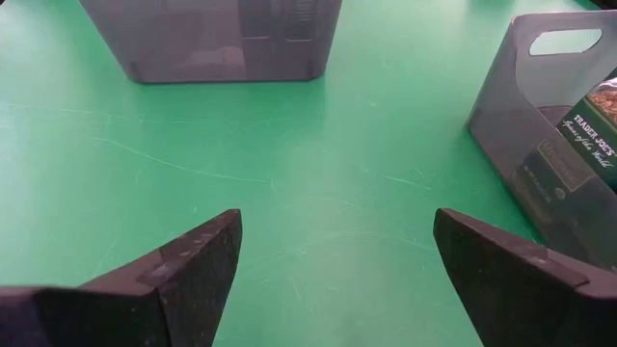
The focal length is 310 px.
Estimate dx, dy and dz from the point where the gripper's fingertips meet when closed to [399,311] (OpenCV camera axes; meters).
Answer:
(0.039, 0.055, 0.058)

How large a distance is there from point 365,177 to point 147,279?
17.6 cm

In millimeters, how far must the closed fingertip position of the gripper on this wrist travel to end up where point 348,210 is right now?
95

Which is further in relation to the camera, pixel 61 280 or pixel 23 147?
pixel 23 147

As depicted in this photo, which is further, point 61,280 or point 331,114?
point 331,114

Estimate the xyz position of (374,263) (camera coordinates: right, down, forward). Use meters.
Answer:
(0.039, 0.052, 0.182)

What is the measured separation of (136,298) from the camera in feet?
0.173

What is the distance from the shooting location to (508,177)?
219 millimetres

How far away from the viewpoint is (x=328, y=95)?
27.1 centimetres

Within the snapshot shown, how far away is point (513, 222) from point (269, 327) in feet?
0.555

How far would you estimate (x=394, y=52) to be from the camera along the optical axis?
0.319m

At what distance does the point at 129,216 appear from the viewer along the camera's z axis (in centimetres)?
19.0

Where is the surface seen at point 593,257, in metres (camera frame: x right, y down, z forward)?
(0.155, 0.045, 0.168)

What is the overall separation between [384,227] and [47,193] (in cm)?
21.3

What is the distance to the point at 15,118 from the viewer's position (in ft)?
0.763

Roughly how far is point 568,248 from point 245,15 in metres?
0.256

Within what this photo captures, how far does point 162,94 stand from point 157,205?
0.109m

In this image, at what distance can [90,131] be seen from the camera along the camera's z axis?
9.02 inches

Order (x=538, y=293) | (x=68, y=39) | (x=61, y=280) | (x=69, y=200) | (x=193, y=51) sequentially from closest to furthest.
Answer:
1. (x=538, y=293)
2. (x=61, y=280)
3. (x=69, y=200)
4. (x=193, y=51)
5. (x=68, y=39)

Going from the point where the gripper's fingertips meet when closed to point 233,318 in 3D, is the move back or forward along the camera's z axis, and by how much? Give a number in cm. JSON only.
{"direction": "forward", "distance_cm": 5.0}

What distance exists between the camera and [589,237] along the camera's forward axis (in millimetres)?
168

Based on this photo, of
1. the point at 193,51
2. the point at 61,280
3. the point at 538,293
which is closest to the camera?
the point at 538,293

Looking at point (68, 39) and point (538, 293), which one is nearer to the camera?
point (538, 293)

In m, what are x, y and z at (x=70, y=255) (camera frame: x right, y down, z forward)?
(-0.132, 0.046, 0.173)

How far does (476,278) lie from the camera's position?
3.28 inches

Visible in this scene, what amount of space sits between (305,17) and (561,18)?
0.178 meters

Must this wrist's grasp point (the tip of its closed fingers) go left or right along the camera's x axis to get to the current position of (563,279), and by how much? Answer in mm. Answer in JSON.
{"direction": "right", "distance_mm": 41}
